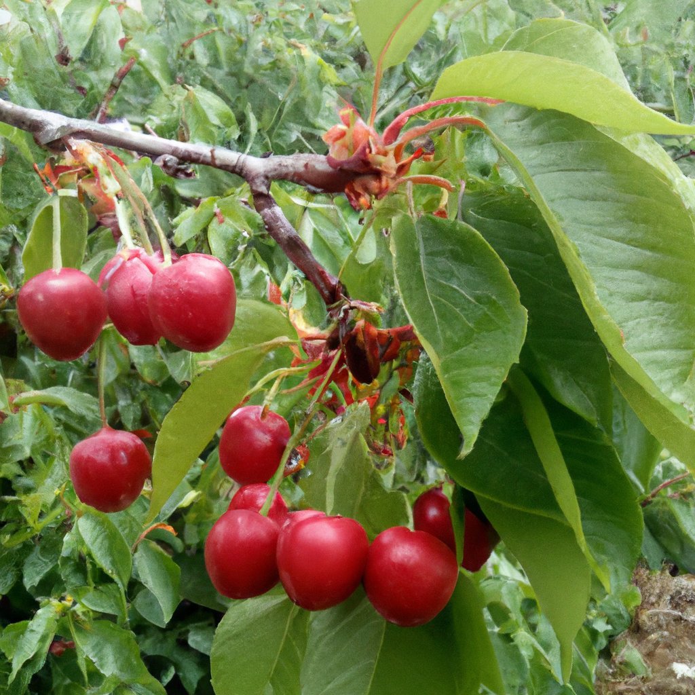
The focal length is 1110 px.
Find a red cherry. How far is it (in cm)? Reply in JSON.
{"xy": [194, 302], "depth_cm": 25.4}
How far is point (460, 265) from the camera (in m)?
0.244
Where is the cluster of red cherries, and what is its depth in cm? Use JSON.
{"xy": [324, 539], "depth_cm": 24.6}
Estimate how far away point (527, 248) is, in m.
0.252
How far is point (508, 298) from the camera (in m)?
0.230
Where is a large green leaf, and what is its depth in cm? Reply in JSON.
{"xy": [546, 304], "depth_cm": 24.6}
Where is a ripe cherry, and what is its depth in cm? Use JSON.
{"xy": [409, 575], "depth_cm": 24.4}
